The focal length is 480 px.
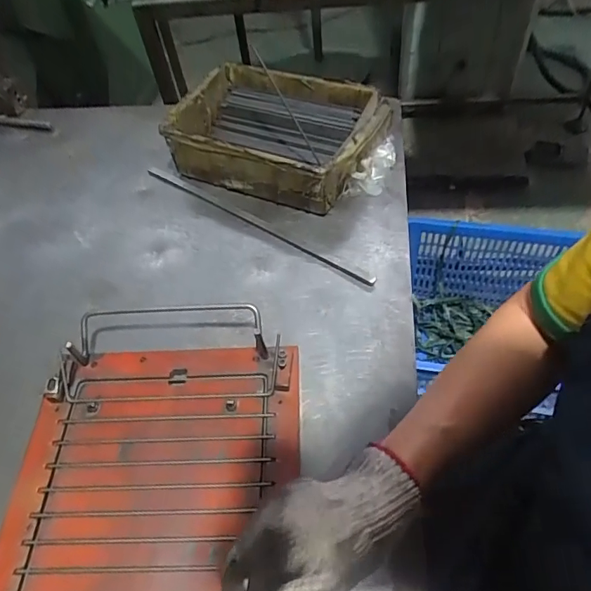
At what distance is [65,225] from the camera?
1.991ft

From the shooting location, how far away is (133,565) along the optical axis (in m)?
0.37

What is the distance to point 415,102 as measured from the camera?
1740 millimetres

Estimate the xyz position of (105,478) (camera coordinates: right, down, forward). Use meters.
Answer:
(-0.164, 0.157, 0.414)

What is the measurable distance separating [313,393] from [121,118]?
1.981 ft

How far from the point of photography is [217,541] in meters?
0.38

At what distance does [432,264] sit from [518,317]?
0.88 metres

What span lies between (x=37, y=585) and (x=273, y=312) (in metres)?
0.30

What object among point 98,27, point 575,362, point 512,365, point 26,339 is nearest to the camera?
point 575,362

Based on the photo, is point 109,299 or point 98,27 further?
point 98,27

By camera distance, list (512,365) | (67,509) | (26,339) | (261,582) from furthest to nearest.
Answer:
(26,339)
(67,509)
(512,365)
(261,582)

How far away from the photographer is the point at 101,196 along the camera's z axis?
0.66m

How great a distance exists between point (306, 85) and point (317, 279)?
1.015 ft

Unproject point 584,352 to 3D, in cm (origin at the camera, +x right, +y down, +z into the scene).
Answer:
(18.7, 3.7, 31.1)

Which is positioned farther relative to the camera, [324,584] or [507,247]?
[507,247]

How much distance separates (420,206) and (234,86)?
1004 mm

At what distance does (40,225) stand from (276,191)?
1.009 ft

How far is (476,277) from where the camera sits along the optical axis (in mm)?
1246

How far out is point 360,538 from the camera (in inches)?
11.53

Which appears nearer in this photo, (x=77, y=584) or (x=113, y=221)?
(x=77, y=584)

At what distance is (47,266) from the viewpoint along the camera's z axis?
0.58 metres

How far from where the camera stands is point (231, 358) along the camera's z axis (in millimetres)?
476

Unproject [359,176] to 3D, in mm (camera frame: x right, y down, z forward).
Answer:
(81, -151, 609)
